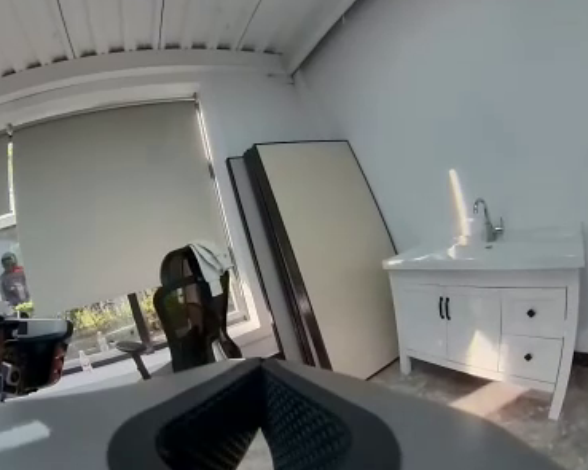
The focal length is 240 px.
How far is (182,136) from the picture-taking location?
2.040m

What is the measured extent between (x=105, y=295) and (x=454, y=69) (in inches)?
119.04

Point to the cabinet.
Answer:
(491, 319)

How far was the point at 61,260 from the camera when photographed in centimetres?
142.0

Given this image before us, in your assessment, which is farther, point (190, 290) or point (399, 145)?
point (399, 145)

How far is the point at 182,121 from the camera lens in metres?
2.048

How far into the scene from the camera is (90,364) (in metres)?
1.366

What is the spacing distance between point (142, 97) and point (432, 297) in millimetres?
2806

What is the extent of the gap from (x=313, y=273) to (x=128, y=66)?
231.1 cm

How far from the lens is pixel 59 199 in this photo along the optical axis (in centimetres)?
145.0

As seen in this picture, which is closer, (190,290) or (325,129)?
(190,290)

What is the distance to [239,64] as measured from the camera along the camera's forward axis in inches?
82.19

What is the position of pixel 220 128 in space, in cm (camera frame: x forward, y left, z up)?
(205.1, 66.0, 99.2)

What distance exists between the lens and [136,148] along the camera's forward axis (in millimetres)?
1815

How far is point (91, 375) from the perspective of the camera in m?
1.330

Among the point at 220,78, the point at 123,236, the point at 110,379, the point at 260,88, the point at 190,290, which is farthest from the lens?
the point at 260,88

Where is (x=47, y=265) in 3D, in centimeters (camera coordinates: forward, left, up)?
(135.3, 197.6, -23.6)

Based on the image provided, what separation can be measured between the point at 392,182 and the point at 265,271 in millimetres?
1261
